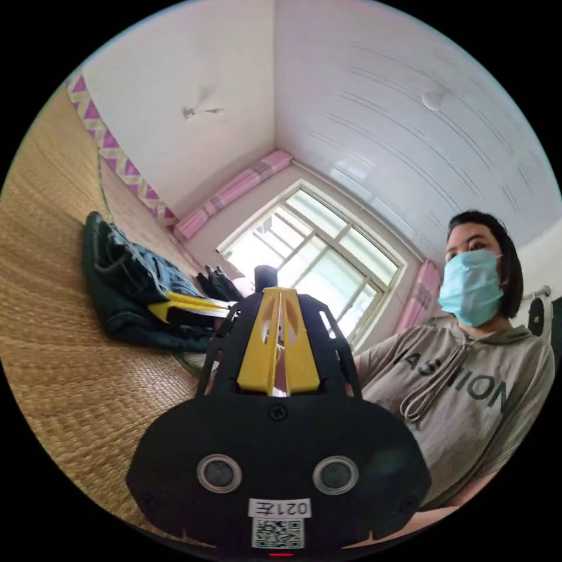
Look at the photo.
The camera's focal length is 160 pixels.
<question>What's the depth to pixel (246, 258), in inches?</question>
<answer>That's 93.6 in.</answer>
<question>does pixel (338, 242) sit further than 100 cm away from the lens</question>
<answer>yes</answer>
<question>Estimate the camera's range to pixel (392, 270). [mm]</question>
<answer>I'd estimate 2418 mm.</answer>
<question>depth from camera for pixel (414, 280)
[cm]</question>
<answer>Roughly 222.0 cm.</answer>
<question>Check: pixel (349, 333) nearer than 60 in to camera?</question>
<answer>no</answer>
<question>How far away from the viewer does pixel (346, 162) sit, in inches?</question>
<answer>Approximately 77.3 in.</answer>
